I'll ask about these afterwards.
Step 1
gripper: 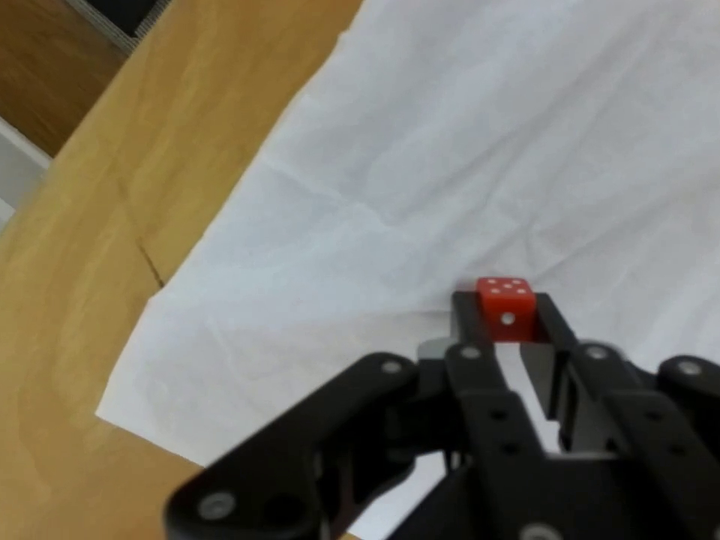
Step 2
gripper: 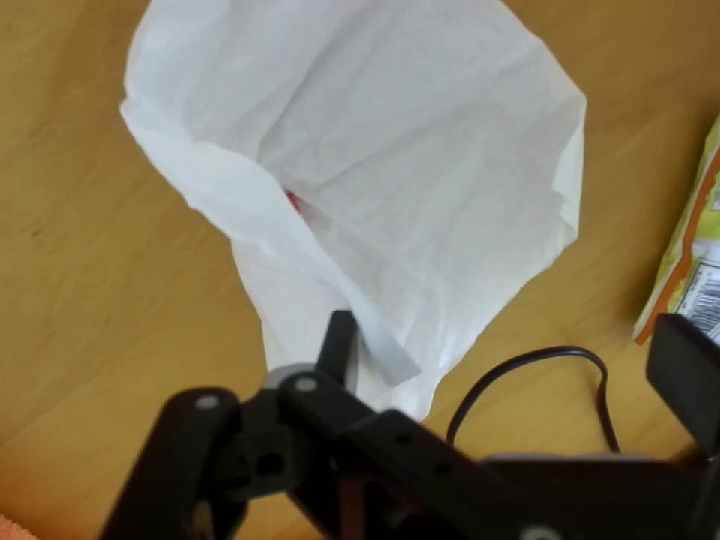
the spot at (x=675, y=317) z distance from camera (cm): 14.4
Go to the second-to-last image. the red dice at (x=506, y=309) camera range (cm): 15.3
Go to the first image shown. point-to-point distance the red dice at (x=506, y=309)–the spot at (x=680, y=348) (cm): 7.1
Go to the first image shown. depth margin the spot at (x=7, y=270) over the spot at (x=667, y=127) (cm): 2.7
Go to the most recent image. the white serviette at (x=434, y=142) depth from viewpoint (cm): 21.9
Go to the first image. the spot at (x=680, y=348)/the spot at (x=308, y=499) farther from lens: spot at (x=680, y=348)
